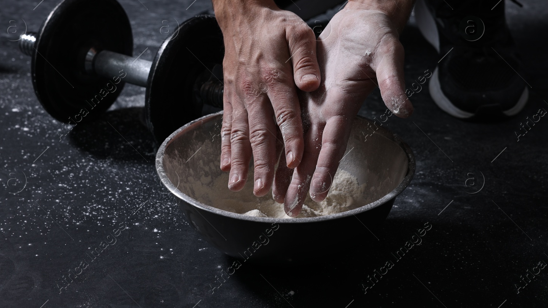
**Question:** which of the bowl rim at pixel (282, 220) and the weight plate at pixel (70, 54) does the camera see from farther away
**Answer:** weight plate

**Question:** How far is the knurled bar grip at pixel (120, 64) from me, looking through this camera, in inches?
**Answer:** 38.0

**Question:** How far is the black sneaker at pixel (471, 41) from me, looking through this camera, in inches?
**Answer:** 40.7

**Question:** Depth to the metal bowl at pixel (282, 231), please. Answer in inches.
**Answer:** 27.3

**Question:** Say which is nearer to the lens: the dumbbell at pixel (107, 58) or the spot at pixel (311, 243).
**Answer:** spot at pixel (311, 243)

**Question:** How much distance separates the camera from the spot at pixel (191, 28), in inches?
**Answer:** 35.3

